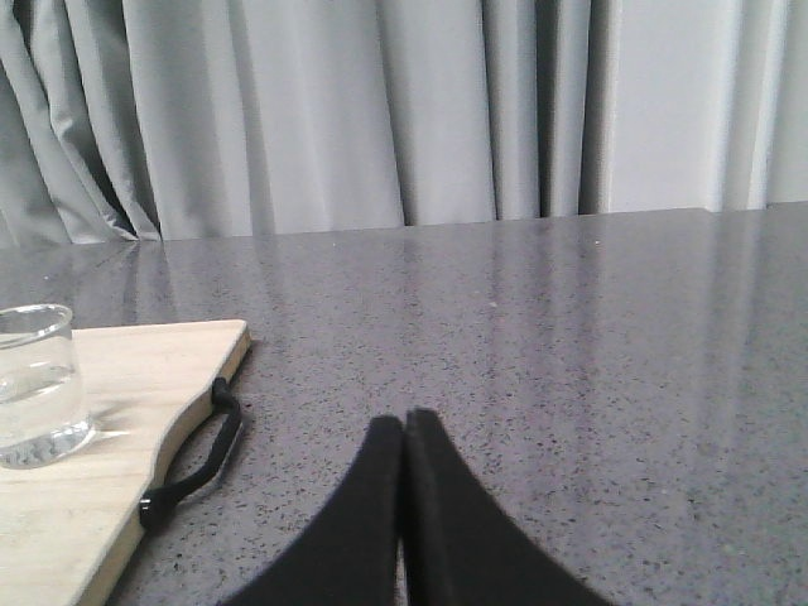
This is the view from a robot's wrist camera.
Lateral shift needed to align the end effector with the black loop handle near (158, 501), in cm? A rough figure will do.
Maybe 10 cm to the left.
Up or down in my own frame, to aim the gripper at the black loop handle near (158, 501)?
Move down.
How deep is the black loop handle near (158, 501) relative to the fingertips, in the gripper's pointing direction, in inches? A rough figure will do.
I'd say 4 in.
